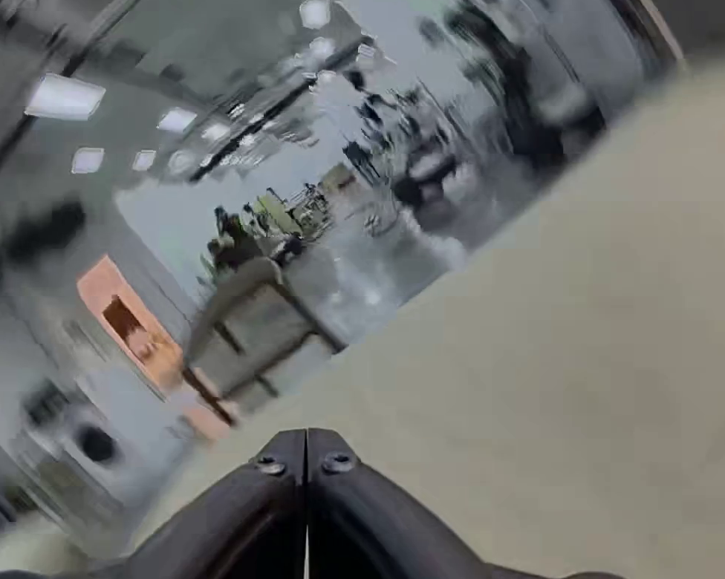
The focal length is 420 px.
Prompt: How far is the point at [168, 139] from me, looking through this camera?
Response: Approximately 6.97 meters.

Prompt: Please compare the point at [140, 18] and the point at [624, 245] and say which is nearer to the camera.
Response: The point at [624, 245].

Prompt: Can you tell how far the point at [593, 274] is from the camera?
Response: Approximately 0.60 meters.

Prompt: is the point at [30, 99] behind the point at [56, 329] depth-wise
Response: No.

Prompt: does the camera sit more than 16 meters from the point at [180, 207]
Response: No.

Prompt: I'd like to know the distance between the point at [56, 329] and the point at [180, 207].
Response: Approximately 3.42 meters.

